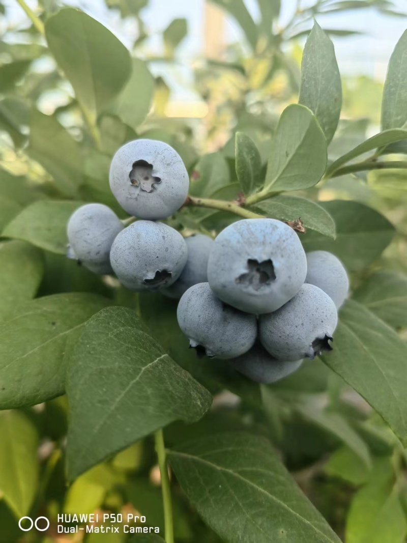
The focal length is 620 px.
[request] Compute the depth of the cluster of blueberry at (209, 274) in camera coordinates. (Unit: cm) Number only.
[reply] 10.7
[request] Depth estimate for the blueberry at (257, 265), please. (Unit: cm) Number only.
[reply] 10.4
[request] Is the spot at pixel (150, 424) at less than 20 cm from the camera?
[reply] Yes
[request] What is the direct line distance between the blueberry at (257, 265) and the cluster of blueberry at (209, 274)? (Unit: cm) Number only.
[reply] 0.9
[request] What's the camera's distance to the spot at pixel (151, 158)? (Unit: cm) Number only.
[reply] 11.7
[request] How much distance separates the camera from the spot at pixel (121, 372)? (Unit: cm) Number only.
[reply] 10.4
[request] Based on this photo, what's the distance between the spot at pixel (150, 424) and the spot at pixel (121, 372)? (Unit: cm) Number only.
[reply] 1.2
